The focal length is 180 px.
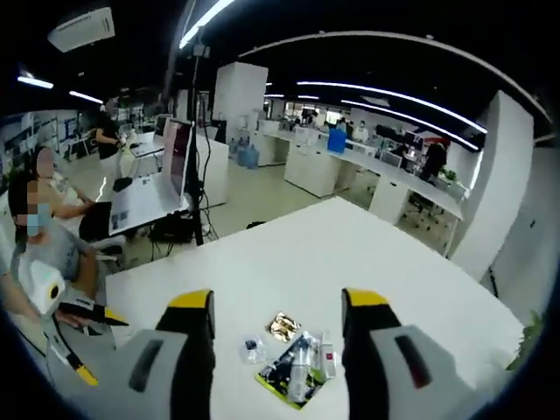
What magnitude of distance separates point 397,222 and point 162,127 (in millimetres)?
3256

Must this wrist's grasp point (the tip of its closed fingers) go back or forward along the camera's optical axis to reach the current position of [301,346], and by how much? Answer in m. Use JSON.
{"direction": "forward", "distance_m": 0.185}

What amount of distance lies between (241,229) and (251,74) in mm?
3960

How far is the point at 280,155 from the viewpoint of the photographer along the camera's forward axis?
12.868 feet

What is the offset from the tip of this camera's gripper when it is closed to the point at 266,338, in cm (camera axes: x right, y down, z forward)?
(-3.7, 22.5, 19.7)

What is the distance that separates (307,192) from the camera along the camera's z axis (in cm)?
293.7

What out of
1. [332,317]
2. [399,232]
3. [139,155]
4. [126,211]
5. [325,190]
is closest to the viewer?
[332,317]

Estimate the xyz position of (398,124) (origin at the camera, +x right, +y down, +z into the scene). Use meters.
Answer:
(3.648, -2.554, 4.264)

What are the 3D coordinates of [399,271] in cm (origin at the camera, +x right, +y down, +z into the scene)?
(45.1, 23.4, 54.6)

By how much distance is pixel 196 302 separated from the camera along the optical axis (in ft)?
0.271

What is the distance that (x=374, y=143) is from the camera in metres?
4.578

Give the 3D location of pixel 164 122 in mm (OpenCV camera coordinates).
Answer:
(-882, -670, 1100)

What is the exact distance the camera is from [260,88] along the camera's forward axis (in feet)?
12.889

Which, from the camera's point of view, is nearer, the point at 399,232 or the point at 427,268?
the point at 427,268

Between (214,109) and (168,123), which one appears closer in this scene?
(168,123)

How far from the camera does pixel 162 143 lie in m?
1.140

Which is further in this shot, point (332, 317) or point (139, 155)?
point (139, 155)

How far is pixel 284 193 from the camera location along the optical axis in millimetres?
2788

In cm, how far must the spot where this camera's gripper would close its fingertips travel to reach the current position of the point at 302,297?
36.2

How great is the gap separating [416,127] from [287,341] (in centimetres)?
621.1

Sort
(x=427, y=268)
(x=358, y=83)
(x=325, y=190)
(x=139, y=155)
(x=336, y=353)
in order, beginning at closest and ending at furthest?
(x=336, y=353), (x=427, y=268), (x=139, y=155), (x=325, y=190), (x=358, y=83)

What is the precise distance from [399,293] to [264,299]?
0.432 metres

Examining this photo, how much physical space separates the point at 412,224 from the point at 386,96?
13.273 feet

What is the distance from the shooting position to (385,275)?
0.529 meters

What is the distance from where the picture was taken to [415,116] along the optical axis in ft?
12.447

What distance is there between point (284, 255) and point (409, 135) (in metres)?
4.680

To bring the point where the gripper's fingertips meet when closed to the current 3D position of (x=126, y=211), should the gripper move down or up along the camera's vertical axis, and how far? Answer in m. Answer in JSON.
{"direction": "up", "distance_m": 0.047}
